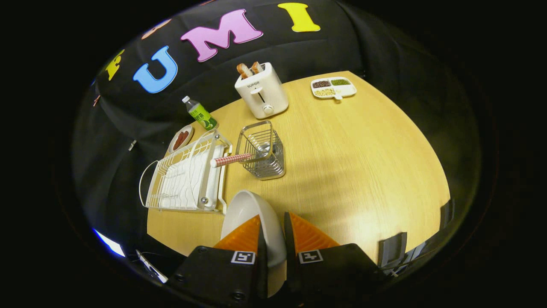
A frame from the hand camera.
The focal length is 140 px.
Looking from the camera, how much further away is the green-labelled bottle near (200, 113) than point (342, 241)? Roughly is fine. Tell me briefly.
Roughly 27 centimetres.
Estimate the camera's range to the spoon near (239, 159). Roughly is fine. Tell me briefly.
Looks like 24 centimetres.
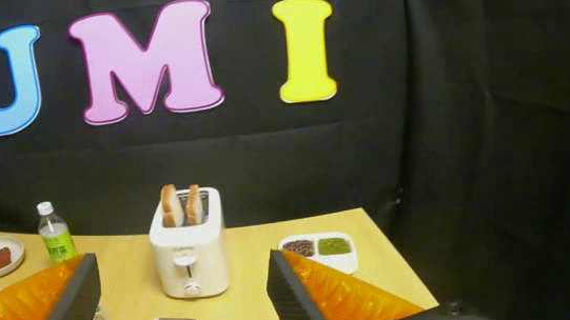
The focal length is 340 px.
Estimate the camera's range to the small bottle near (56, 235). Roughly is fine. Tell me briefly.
Looks like 52 centimetres.
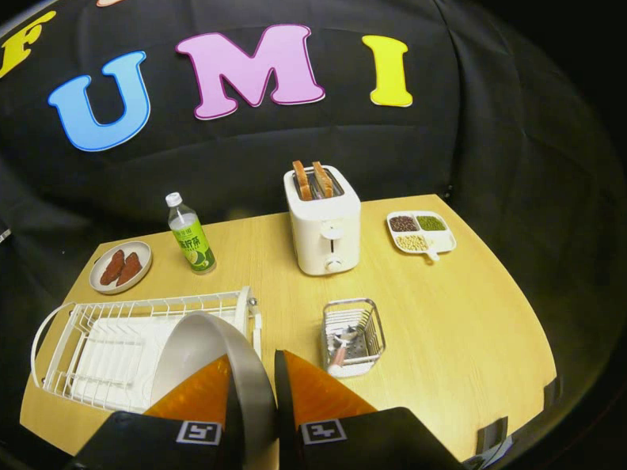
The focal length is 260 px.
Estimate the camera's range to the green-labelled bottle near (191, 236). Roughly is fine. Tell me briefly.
Looks like 45 centimetres.
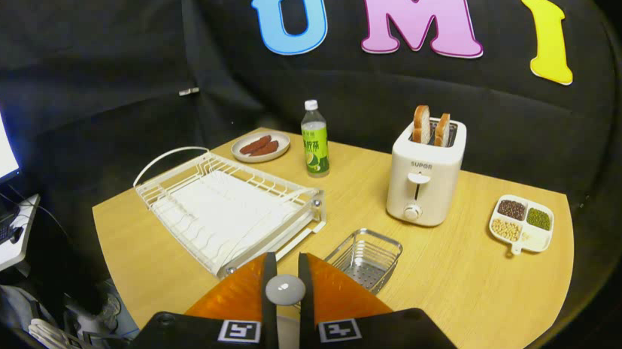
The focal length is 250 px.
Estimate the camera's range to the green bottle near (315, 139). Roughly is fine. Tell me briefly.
Looks like 55 centimetres.
